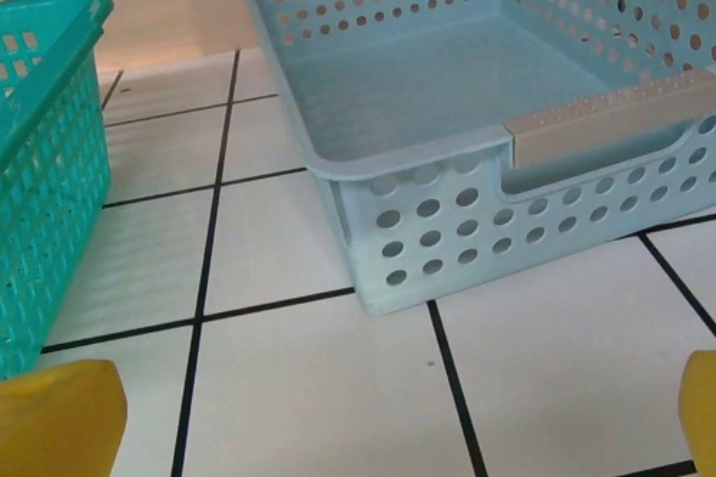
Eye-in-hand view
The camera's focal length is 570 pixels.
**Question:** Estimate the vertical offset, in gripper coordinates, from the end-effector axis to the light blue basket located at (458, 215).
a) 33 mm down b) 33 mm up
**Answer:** a)

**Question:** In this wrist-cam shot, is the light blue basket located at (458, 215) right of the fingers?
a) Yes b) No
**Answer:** a)

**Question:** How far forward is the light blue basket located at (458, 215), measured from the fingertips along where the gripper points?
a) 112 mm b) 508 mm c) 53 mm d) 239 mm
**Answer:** a)

